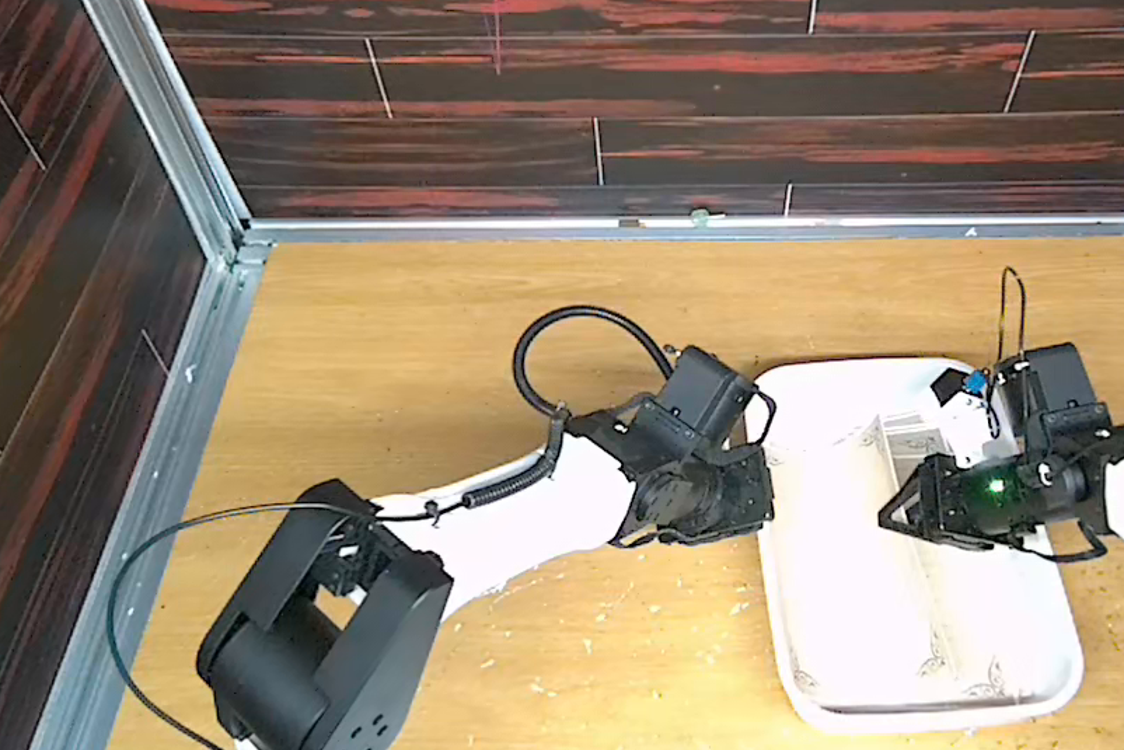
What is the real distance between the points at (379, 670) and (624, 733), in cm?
44.1
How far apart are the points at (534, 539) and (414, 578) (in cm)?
10.9
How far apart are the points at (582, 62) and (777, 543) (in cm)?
52.6
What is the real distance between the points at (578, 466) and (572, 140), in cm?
60.5
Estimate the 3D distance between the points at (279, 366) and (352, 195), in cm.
22.9
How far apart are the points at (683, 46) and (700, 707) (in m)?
0.645
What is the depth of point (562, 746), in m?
0.857
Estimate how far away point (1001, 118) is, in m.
1.129
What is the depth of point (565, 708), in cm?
87.6
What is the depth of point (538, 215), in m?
1.268
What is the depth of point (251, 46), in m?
1.056
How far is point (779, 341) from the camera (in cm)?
112.1
